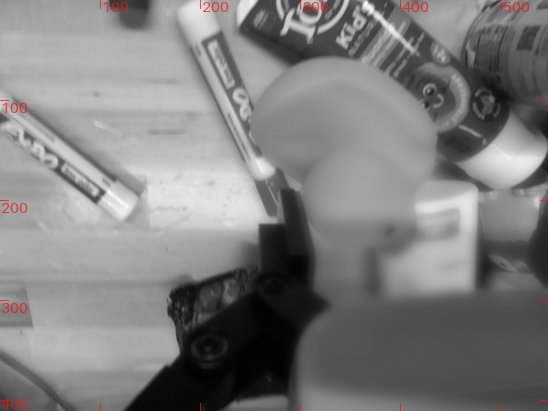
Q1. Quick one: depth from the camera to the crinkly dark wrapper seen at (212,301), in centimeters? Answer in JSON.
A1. {"value_cm": 25.8}

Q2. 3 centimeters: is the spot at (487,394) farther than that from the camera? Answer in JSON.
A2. {"value": true}

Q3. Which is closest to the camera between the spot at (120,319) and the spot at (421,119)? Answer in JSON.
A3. {"value": "spot at (421,119)"}

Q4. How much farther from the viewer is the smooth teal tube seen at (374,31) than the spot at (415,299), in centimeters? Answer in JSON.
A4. {"value_cm": 12.0}

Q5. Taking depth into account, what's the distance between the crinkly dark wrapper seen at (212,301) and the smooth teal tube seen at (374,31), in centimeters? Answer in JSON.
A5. {"value_cm": 17.4}

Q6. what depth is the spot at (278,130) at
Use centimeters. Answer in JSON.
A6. {"value_cm": 19.3}

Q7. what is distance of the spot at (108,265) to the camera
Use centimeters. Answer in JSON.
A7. {"value_cm": 25.6}

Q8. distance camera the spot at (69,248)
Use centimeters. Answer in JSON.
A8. {"value_cm": 24.9}

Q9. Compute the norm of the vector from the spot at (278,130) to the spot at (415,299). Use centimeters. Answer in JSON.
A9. {"value_cm": 12.7}

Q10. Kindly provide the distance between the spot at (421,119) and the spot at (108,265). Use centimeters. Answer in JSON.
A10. {"value_cm": 19.6}

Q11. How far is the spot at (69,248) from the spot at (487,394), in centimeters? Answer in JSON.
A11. {"value_cm": 24.3}

